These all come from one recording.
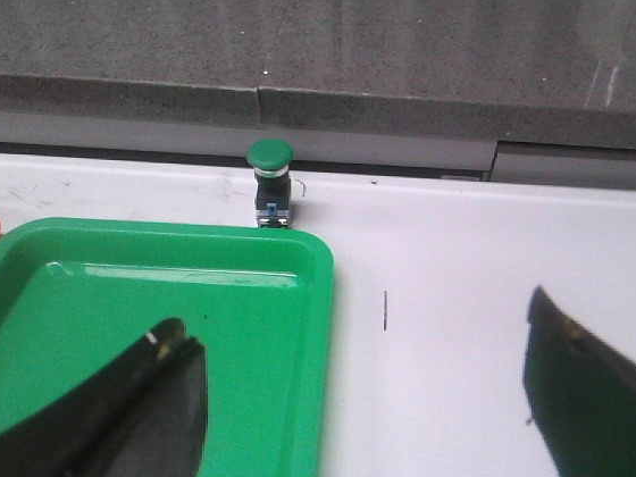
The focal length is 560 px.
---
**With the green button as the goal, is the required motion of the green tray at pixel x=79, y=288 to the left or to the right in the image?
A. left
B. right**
B

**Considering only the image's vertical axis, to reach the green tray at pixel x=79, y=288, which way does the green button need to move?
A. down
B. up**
A

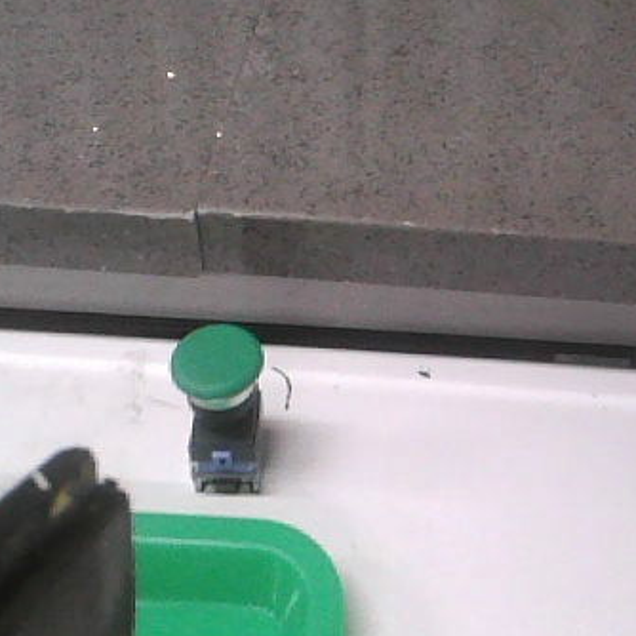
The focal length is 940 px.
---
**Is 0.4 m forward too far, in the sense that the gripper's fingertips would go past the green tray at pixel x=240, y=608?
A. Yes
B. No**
A

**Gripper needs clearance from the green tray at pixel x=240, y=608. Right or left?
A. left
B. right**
B

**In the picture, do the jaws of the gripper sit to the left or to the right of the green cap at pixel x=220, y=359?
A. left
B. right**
B

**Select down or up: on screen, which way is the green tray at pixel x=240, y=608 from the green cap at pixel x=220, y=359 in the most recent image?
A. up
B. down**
B

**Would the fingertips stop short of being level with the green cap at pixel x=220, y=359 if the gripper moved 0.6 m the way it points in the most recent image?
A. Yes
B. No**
B

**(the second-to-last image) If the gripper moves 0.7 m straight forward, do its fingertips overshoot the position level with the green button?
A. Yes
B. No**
A

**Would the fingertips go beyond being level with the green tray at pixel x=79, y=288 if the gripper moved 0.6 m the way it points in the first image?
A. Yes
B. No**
A

